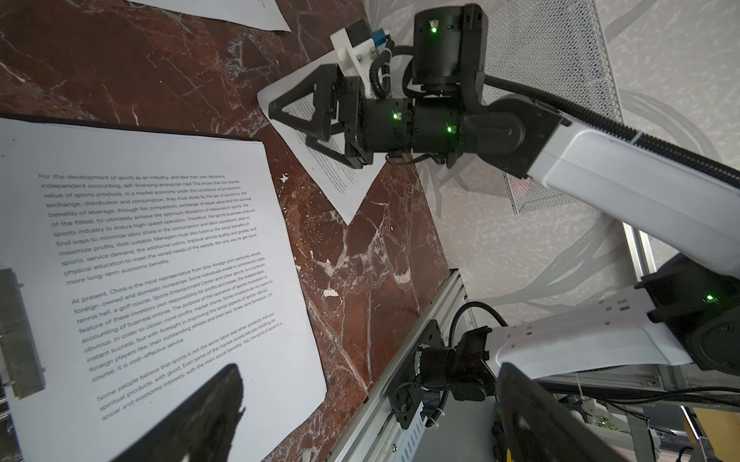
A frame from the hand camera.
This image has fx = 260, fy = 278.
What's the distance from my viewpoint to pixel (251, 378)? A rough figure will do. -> Looks like 10 in.
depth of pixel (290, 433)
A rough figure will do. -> Its depth is about 11 in.
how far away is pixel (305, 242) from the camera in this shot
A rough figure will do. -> 14 in or so.
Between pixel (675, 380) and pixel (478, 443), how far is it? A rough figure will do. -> I'd say 16 in.
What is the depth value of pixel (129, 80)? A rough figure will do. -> Pixel (129, 80) sits about 9 in away.
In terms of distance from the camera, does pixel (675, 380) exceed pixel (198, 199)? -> Yes
